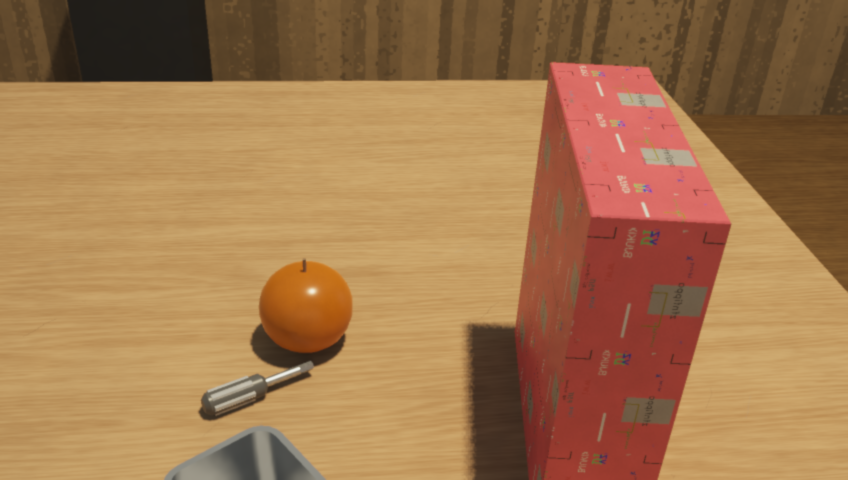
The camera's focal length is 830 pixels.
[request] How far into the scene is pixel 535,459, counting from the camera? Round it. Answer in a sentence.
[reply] It's roughly 19 inches from the lens.
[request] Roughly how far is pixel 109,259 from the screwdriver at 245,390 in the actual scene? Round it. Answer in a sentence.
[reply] My estimate is 8 inches.
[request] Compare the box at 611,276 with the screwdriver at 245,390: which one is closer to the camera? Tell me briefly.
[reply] The box.
